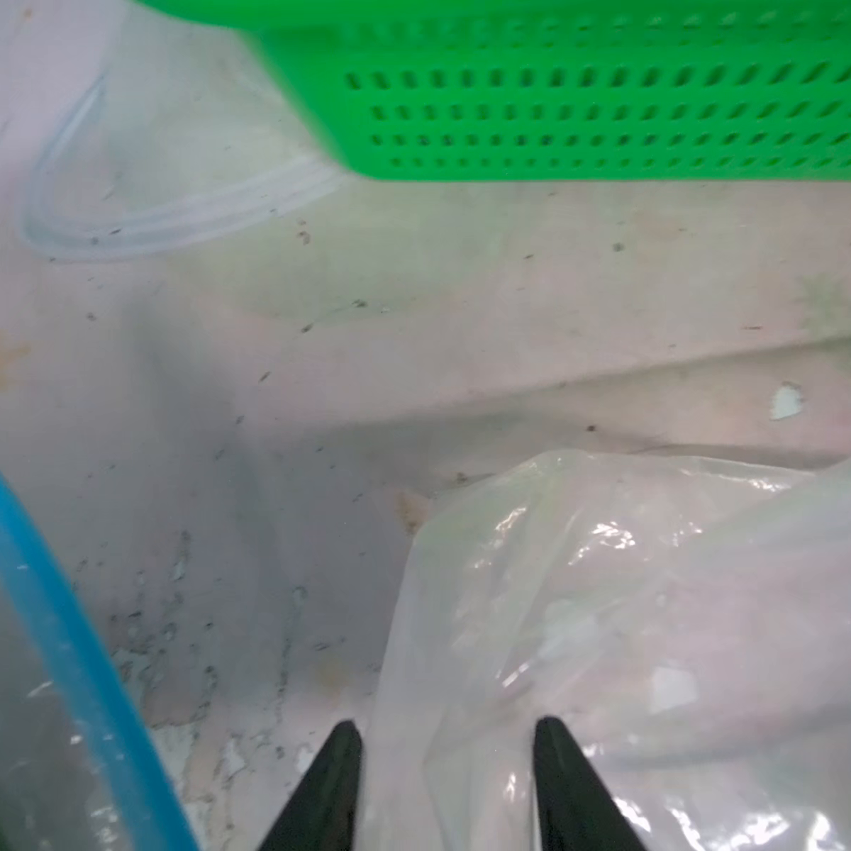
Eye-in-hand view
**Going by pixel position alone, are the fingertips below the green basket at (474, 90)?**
Yes.

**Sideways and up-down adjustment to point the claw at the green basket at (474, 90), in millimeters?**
7 millimetres right, then 111 millimetres up.

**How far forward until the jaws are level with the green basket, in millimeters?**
Approx. 83 millimetres.

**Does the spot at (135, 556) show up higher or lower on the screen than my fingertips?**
Higher.

